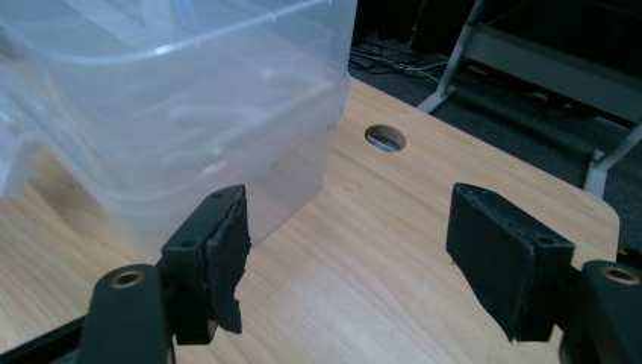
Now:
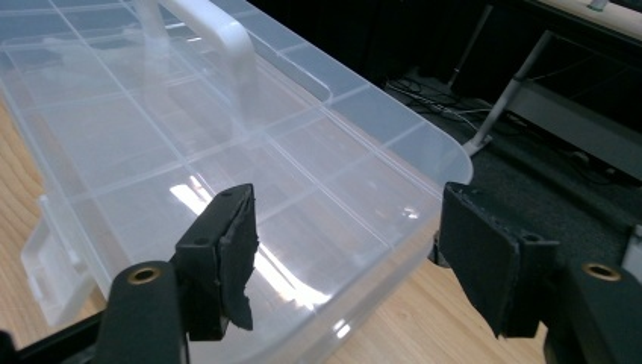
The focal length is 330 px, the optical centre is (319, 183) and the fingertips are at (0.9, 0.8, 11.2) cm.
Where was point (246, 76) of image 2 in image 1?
out of view
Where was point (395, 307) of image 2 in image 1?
[342, 183]
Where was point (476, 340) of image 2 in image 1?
[418, 201]
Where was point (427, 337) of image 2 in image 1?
[373, 202]
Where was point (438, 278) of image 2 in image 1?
[383, 160]
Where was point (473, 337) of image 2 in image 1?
[415, 199]
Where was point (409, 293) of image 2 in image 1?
[354, 172]
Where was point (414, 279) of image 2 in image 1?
[358, 162]
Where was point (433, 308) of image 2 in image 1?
[378, 182]
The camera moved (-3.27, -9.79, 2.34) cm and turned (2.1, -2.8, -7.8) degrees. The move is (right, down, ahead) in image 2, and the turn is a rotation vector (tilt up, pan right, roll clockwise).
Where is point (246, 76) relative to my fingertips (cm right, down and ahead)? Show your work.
Match in image 1: out of view, so can't triangulate
Estimated depth ~ 19.2 cm
Right of the camera = (x - centre x) * depth / focal length = (246 - 319) * 19.2 / 330 = -4.2 cm
Down from the camera = (y - centre y) * depth / focal length = (76 - 183) * 19.2 / 330 = -6.2 cm
Offset = (right, down, depth) - fingertips = (-4.2, -6.2, 19.2) - (0.9, 0.8, 11.2) = (-5.1, -7.0, 8.0) cm
Between the fingers? no
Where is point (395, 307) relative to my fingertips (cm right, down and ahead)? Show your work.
Match in image 1: (342, 183)
Lens distortion: small
Corrected for the turn = (342, 183) rotated by (-2.1, 2.8, 7.8) degrees = (357, 199)
Shift in y = 199 - 307 = -108 px
Pixels from centre = 199 - 183 = 16 px
Depth = (focal length * move down - pixels from centre * move ahead) / shift = (330 * (-9.79) - 16 * 2.34) / (-108) = (-3230.7 - 37.44) / (-108) = -3268.14 / (-108) = 30.3 cm
Right of the camera = (x - centre x) * depth / focal length = (395 - 319) * 30.3 / 330 = 7.0 cm
Down from the camera = (y - centre y) * depth / focal length = (307 - 183) * 30.3 / 330 = 11.4 cm
Offset = (right, down, depth) - fingertips = (7.0, 11.4, 30.3) - (0.9, 0.8, 11.2) = (6.1, 10.6, 19.1) cm
Between the fingers? no
